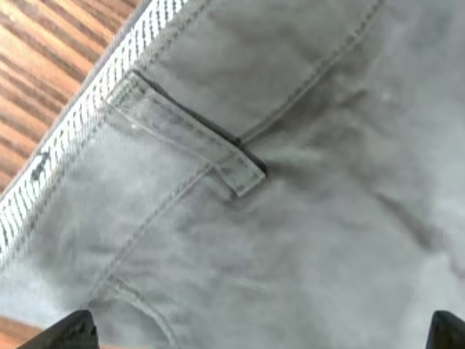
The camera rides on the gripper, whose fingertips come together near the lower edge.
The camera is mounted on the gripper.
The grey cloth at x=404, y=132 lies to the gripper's right.
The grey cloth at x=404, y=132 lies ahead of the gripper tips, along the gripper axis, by 7.8 cm.
